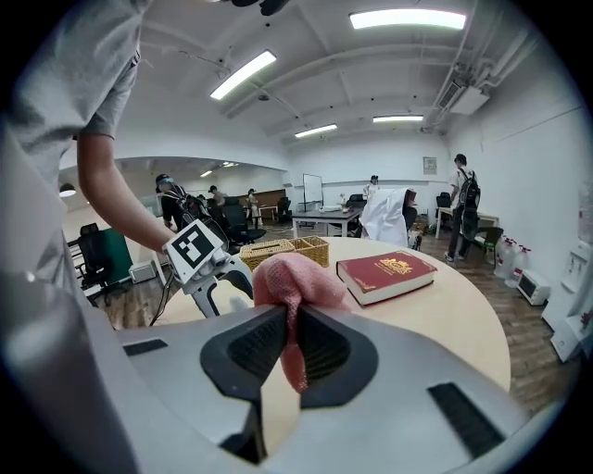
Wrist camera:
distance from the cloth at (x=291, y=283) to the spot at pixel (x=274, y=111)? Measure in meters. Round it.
Approx. 4.6 m
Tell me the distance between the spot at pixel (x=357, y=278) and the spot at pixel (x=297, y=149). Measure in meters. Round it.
Approx. 5.8 m
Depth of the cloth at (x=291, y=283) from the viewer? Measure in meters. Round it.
Approx. 0.1 m
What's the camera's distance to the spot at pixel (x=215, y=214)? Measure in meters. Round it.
Approx. 2.5 m
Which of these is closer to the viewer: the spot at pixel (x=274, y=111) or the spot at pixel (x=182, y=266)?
The spot at pixel (x=182, y=266)
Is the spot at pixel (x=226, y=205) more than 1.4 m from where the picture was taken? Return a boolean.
True
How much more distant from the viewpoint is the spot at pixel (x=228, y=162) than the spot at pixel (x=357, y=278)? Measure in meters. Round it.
Approx. 3.0 m
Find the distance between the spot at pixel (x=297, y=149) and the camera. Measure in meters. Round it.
Approx. 5.0 m
